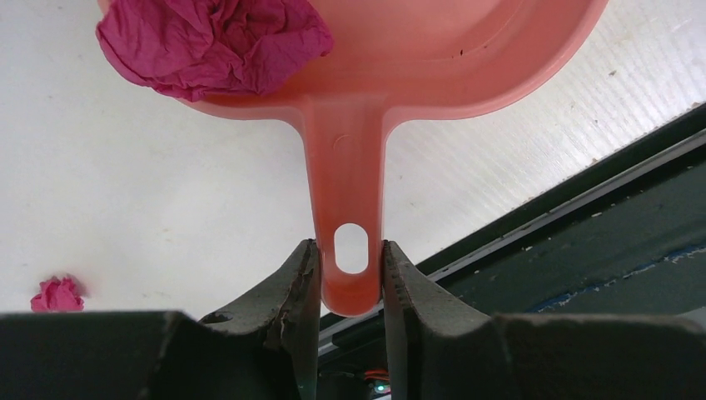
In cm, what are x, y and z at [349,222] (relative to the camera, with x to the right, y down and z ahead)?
(-0.5, 0.6, 12.7)

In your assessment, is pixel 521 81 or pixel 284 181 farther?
pixel 284 181

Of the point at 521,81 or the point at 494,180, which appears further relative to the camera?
the point at 494,180

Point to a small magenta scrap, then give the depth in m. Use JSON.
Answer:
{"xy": [56, 294], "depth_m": 0.305}

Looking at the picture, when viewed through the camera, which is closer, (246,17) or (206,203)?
(246,17)

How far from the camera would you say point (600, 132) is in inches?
7.03

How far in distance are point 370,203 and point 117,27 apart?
0.086 meters

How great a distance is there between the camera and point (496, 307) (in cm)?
28.5

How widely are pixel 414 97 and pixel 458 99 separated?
1.3cm

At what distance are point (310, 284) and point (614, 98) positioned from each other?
0.538 feet

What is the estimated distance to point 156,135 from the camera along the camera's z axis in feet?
0.676

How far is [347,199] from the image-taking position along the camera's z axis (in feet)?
0.402

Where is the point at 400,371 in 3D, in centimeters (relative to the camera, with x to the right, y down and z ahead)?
(0.8, 3.5, 7.7)

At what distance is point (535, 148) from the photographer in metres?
0.188

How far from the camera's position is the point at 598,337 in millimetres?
33

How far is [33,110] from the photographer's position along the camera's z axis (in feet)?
0.665

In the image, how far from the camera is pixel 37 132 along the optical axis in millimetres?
213

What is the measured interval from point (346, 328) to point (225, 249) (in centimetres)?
14.0
